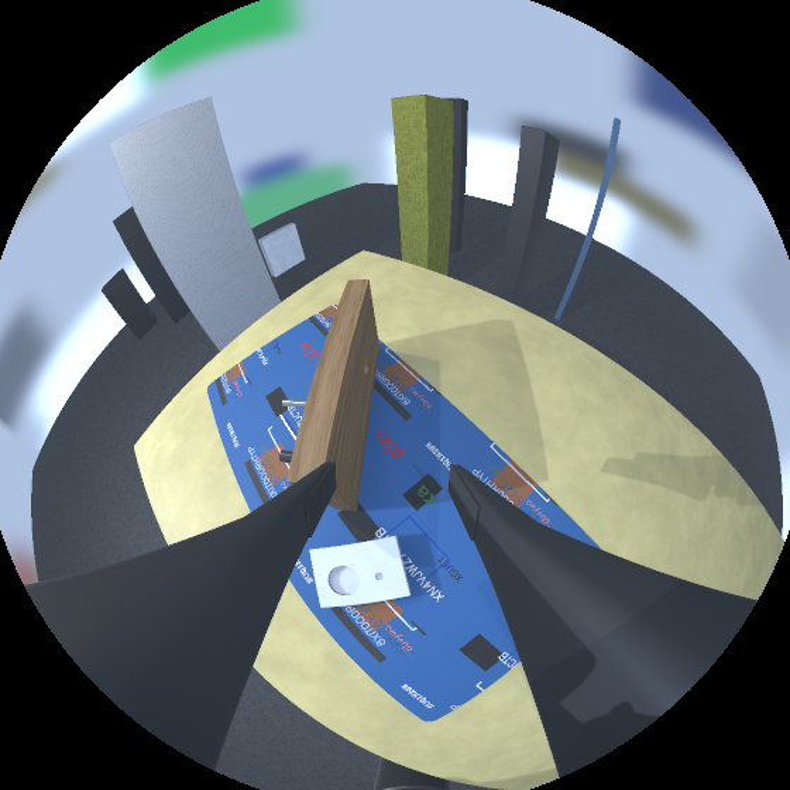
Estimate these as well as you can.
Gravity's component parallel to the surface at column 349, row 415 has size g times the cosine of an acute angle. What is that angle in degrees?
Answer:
0°.
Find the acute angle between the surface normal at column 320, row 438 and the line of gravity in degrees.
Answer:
1°.
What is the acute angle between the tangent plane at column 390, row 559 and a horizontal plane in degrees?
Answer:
0°.
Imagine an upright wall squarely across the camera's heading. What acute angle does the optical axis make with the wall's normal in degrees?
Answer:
57°.
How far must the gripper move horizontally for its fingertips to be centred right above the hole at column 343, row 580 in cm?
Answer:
9 centimetres.
